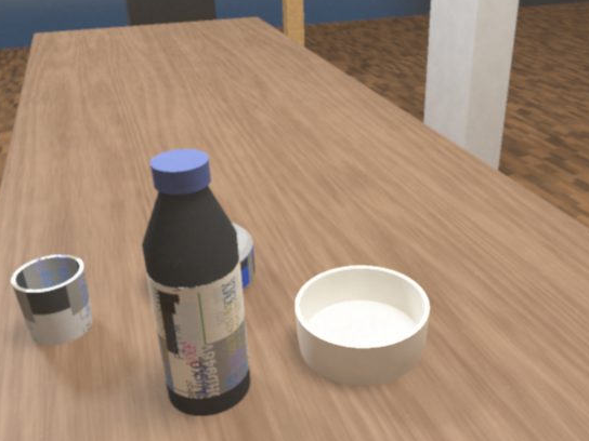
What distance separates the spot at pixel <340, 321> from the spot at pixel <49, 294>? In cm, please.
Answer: Roughly 20.0cm
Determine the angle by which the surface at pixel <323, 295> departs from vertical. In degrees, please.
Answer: Roughly 3°
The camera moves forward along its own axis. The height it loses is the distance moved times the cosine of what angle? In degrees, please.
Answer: Roughly 61°
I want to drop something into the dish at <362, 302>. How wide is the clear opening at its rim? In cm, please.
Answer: Roughly 8.6cm
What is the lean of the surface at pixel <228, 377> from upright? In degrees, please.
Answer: Roughly 0°
